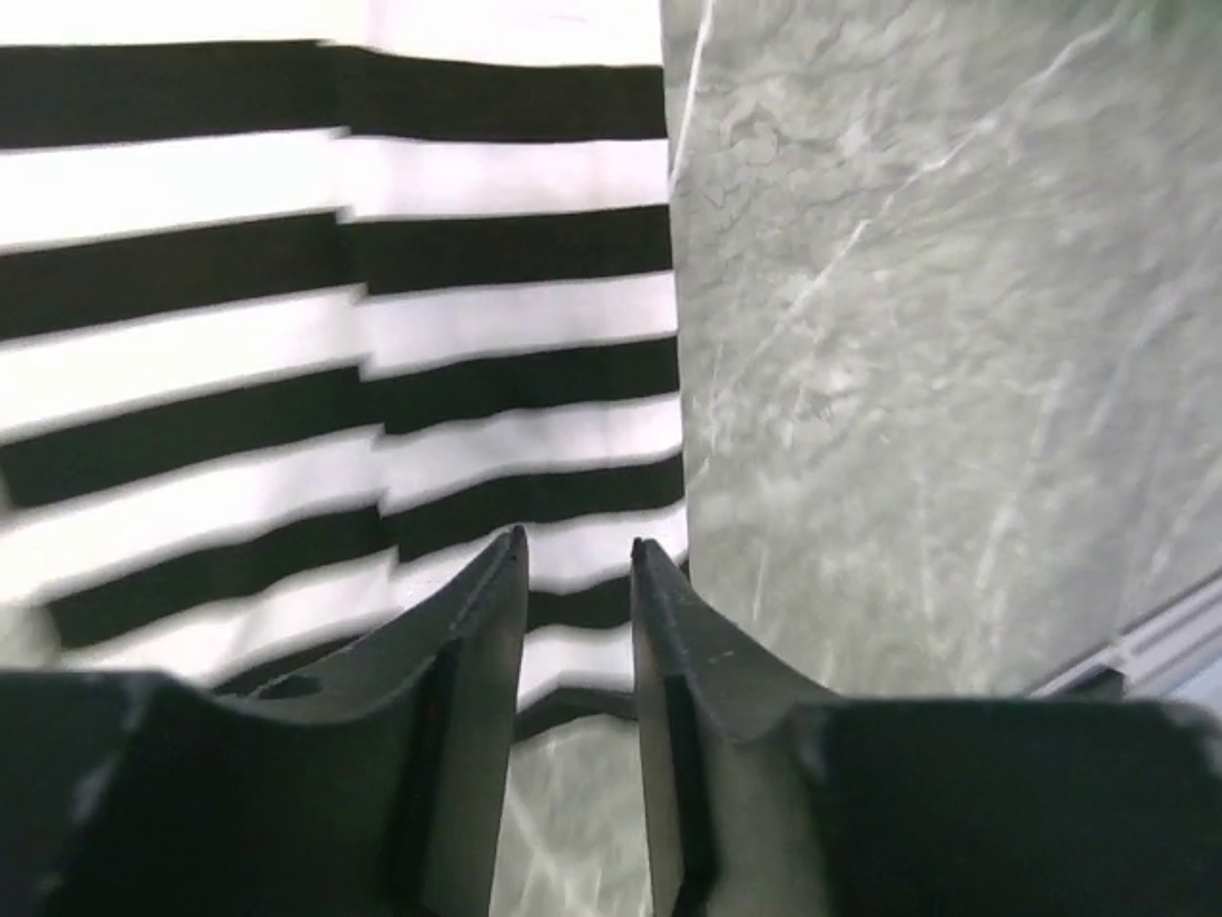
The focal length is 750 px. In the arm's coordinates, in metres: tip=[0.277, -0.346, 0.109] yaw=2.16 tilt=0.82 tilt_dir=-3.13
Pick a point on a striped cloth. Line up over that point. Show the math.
Striped cloth: pixel (337, 281)
Spot straight below the gripper: (444, 466)
Gap right in the picture: about -0.028 m
Gap up in the picture: about 0.054 m
Picture right, in the arm's axes = (cos(yaw), sin(yaw)) = (cos(2.16), sin(2.16)) = (-0.556, 0.831)
Picture up, in the arm's axes = (-sin(yaw), cos(yaw)) = (-0.831, -0.556)
Move = gap right * picture right + gap up * picture up = -0.028 * (-0.556, 0.831) + 0.054 * (-0.831, -0.556) = (-0.029, -0.053) m
Goal = tip + move = (0.277, -0.346) + (-0.029, -0.053) = (0.248, -0.399) m
Distance to move = sqrt((-0.029)^2 + (-0.053)^2) = 0.060 m
Lined up before moving (within 0.02 m)? 0.060 >= 0.02, so no
